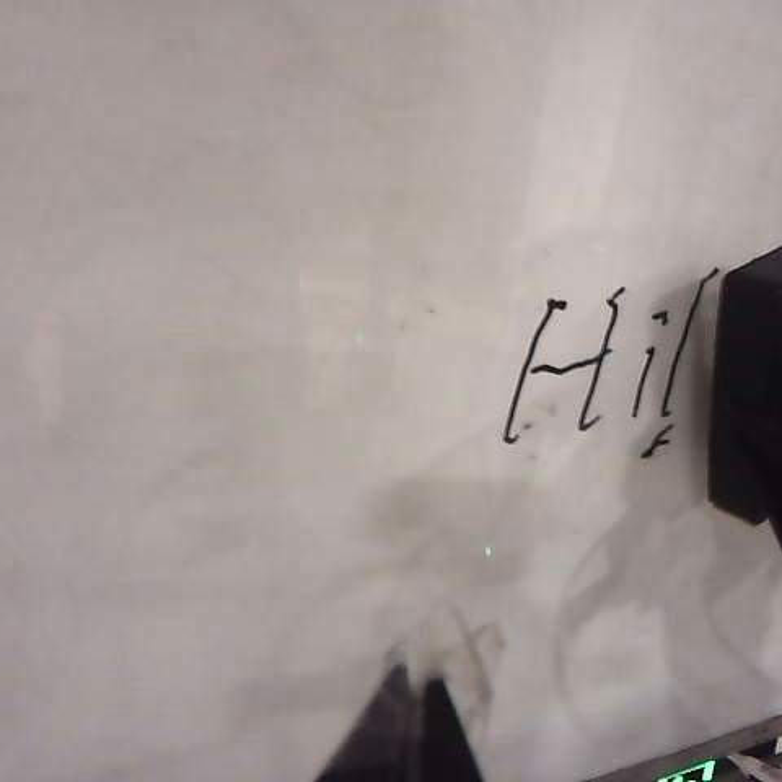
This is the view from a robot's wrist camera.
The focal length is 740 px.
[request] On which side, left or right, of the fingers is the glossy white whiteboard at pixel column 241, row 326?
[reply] Left.
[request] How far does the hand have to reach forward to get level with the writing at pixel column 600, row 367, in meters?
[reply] 0.246 meters.
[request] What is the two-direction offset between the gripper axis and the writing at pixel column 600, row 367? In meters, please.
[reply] Right 0.062 meters, then down 0.079 meters.
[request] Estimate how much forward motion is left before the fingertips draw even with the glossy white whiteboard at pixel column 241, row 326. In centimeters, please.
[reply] 18.1 centimeters.
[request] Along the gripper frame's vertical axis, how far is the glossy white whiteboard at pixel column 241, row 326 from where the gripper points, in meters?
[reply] Down 0.030 meters.
